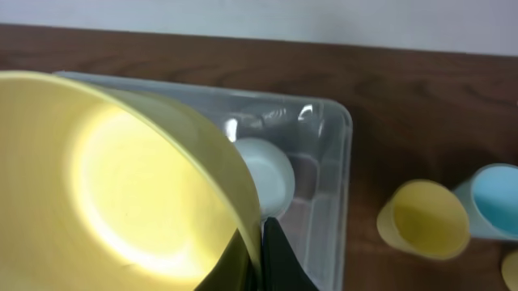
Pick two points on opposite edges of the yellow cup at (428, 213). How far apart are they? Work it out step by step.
Actual size ~ 7.8 cm
Opposite edges: (415, 253), (438, 184)
Size in the image = sqrt((438 - 415)**2 + (253 - 184)**2) = 73 px
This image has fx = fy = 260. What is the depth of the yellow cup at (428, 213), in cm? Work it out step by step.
Distance = focal length * actual size / size in the image = 260 * 7.8 / 73 = 27.8 cm
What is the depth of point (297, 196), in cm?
37.4
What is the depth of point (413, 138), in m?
0.39
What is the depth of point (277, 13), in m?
0.43
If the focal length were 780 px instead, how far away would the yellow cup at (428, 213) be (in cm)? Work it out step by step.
Distance = focal length * actual size / size in the image = 780 * 7.8 / 73 = 83.3 cm
